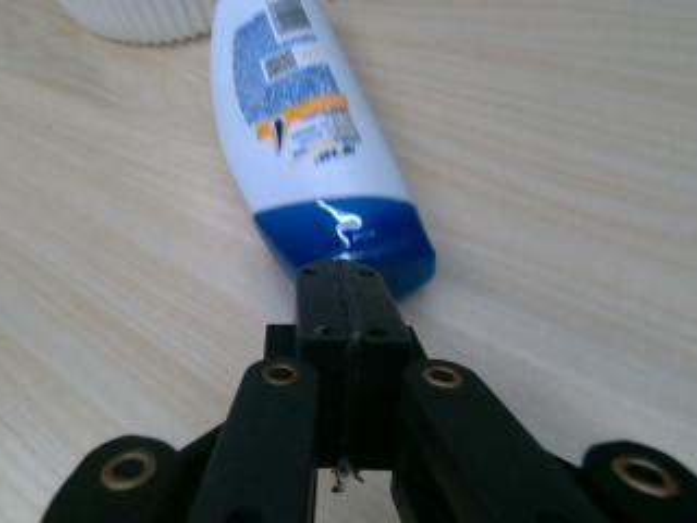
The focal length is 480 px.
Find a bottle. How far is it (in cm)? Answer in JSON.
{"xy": [314, 168], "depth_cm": 15.5}
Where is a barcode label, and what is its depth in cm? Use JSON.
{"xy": [286, 25], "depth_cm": 18.9}
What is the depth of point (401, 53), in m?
0.228
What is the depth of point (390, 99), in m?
0.214
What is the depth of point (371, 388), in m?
0.076
